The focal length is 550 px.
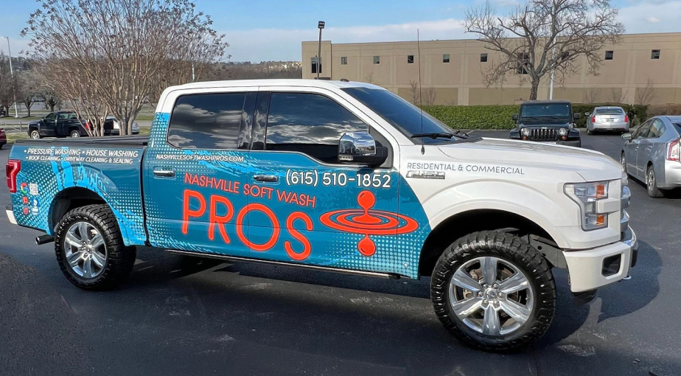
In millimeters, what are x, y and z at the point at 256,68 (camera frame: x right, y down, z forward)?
(-5033, -7097, 33075)

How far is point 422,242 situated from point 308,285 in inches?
73.5

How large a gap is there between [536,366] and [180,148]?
344 centimetres

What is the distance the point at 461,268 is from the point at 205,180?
90.7 inches

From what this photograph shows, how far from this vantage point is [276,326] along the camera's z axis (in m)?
4.61

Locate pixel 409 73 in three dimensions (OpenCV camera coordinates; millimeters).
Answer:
(8220, -13666, 66191)

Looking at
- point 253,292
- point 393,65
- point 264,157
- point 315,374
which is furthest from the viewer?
point 393,65

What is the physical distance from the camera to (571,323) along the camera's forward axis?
182 inches

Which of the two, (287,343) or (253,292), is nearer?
(287,343)

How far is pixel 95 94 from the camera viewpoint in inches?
578

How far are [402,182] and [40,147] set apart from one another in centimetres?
395

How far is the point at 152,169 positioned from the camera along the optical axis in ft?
16.6

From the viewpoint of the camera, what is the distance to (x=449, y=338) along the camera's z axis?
172 inches

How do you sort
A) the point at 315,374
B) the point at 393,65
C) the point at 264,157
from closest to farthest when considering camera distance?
the point at 315,374, the point at 264,157, the point at 393,65

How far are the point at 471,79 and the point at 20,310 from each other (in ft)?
210

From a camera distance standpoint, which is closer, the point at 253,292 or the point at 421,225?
the point at 421,225

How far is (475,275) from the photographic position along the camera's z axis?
4241mm

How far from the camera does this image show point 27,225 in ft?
19.7

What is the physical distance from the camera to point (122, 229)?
5.32 meters

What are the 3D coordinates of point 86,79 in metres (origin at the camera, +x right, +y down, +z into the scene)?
(-6.56, -2.81, 14.31)

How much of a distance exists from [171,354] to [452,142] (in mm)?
2742

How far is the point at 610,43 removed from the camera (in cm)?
5688
